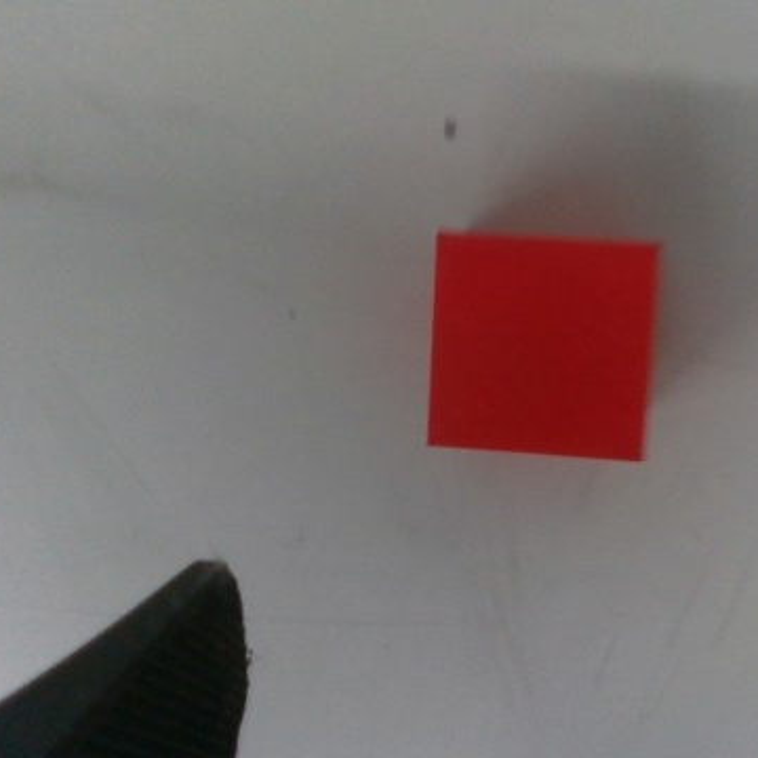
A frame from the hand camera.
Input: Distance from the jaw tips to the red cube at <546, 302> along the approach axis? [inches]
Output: 4.1
